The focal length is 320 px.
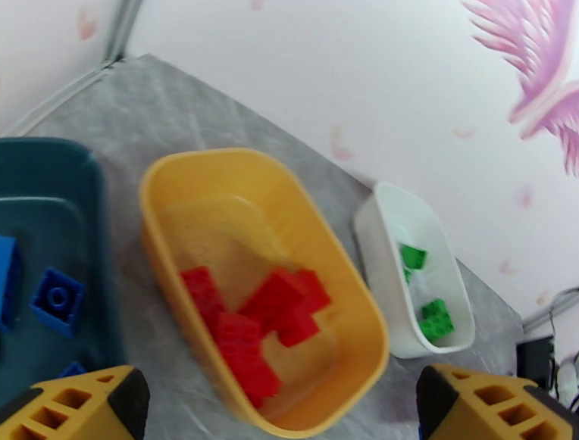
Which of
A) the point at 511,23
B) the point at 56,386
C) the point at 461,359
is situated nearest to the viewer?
the point at 56,386

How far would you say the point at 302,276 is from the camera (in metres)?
0.297

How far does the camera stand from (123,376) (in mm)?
76

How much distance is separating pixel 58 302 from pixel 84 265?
55 mm

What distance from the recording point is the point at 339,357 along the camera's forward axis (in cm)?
29.5

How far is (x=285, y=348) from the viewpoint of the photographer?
0.908 ft

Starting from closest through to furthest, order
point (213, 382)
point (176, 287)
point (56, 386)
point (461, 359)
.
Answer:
point (56, 386) → point (176, 287) → point (213, 382) → point (461, 359)

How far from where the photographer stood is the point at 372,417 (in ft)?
0.928

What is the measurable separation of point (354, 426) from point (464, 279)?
43.5 centimetres

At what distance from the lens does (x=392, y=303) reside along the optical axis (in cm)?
33.6

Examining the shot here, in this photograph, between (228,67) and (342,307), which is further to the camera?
(228,67)

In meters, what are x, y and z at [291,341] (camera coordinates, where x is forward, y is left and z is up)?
(0.267, -0.002, -0.106)

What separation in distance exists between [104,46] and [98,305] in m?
0.428

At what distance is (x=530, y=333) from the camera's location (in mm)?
670

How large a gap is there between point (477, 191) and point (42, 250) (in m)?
0.613

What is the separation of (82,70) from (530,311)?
3.858ft

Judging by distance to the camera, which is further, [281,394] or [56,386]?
[281,394]

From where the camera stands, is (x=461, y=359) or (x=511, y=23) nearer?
(x=511, y=23)

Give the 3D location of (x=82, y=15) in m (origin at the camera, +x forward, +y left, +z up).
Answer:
(0.282, 0.276, 0.281)

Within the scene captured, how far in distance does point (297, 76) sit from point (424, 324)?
381 mm

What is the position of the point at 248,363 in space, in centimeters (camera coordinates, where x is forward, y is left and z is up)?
(20.2, 2.8, -9.8)

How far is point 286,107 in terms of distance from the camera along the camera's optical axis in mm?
464

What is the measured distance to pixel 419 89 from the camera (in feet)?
1.316
